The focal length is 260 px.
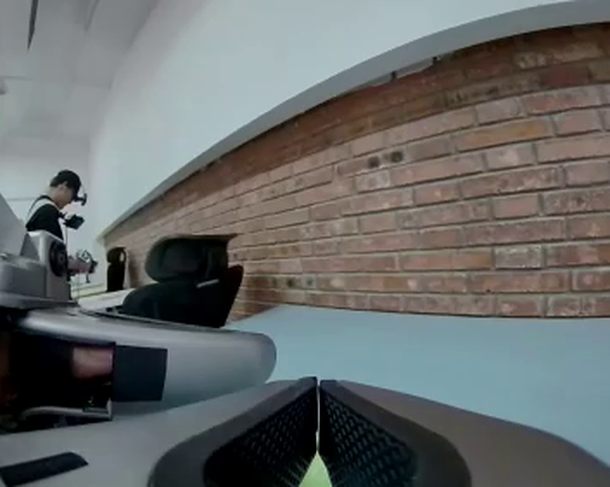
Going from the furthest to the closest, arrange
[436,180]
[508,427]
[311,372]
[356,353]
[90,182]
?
1. [90,182]
2. [436,180]
3. [356,353]
4. [311,372]
5. [508,427]

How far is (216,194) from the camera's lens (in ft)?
4.054

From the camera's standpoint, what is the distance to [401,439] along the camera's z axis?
0.059 m

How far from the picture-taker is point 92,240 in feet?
10.257

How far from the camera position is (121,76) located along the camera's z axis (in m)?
2.023

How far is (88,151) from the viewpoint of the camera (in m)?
3.135

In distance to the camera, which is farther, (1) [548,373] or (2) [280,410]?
(1) [548,373]

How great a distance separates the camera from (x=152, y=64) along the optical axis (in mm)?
1437

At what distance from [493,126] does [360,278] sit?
1.787 feet

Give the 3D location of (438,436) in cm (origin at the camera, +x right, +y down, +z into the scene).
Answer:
(3.8, 5.6, 5.9)

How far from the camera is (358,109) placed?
720mm

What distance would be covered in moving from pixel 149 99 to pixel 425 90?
168.6 cm

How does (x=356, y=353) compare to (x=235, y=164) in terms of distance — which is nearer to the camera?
(x=356, y=353)

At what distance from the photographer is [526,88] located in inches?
16.97

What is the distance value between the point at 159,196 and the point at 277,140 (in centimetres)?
123.1

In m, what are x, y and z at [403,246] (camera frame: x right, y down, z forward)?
(0.266, 0.007, 0.674)

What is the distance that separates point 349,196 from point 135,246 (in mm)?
2264

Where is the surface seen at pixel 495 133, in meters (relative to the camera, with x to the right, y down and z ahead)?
(0.440, -0.260, 0.496)

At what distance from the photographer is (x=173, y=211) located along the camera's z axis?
5.231ft

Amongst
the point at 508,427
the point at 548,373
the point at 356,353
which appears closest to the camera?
the point at 508,427

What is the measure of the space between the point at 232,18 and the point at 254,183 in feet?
2.333

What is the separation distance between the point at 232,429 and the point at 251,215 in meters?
1.047

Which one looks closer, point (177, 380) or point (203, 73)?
point (177, 380)
